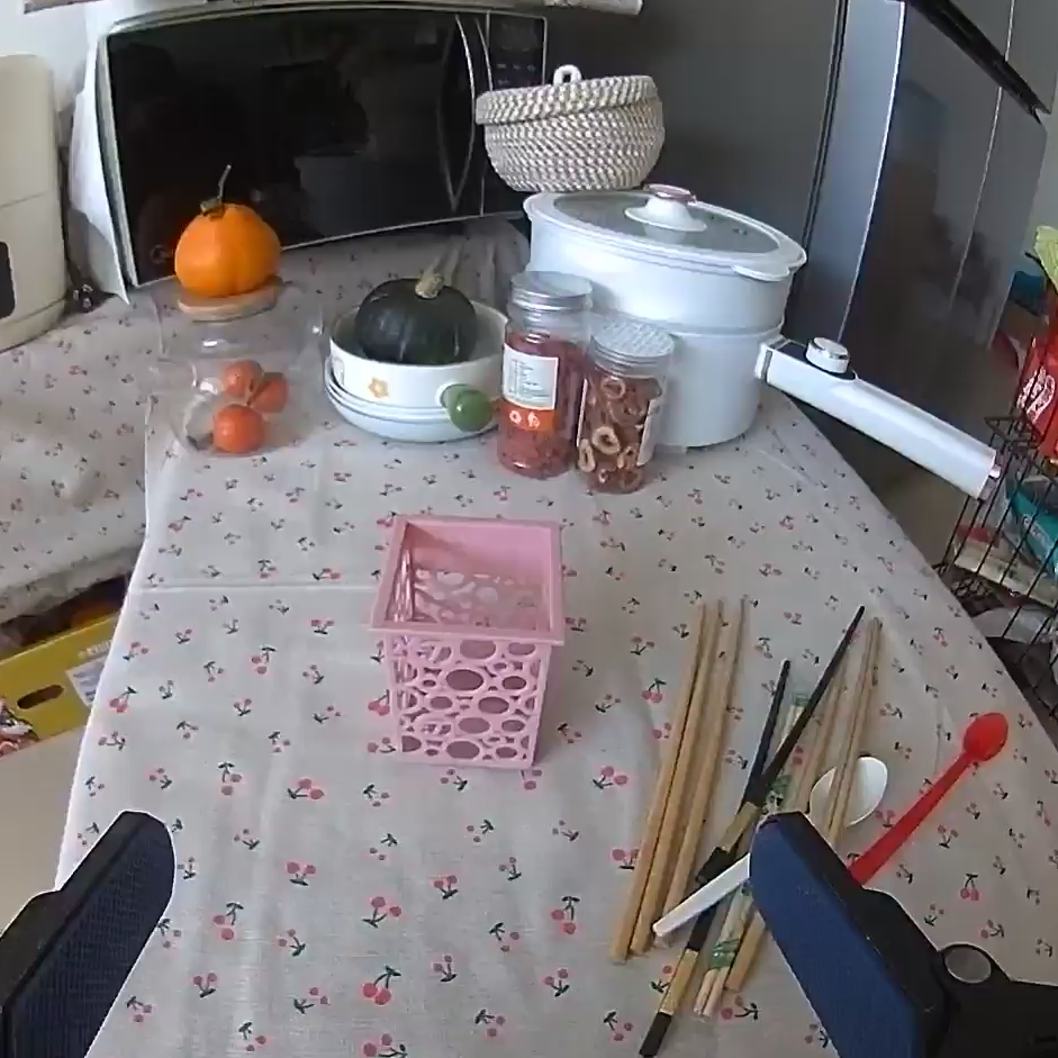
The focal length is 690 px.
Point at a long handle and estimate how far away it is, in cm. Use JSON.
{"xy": [927, 803], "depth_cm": 31.5}
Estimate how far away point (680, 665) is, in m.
0.397
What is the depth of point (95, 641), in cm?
65.4
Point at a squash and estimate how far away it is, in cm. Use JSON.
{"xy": [415, 320], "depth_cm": 50.2}
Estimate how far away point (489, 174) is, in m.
0.632
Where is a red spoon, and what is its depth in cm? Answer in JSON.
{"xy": [983, 737], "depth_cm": 34.0}
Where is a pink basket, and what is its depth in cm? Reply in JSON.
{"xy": [471, 595], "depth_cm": 35.2}
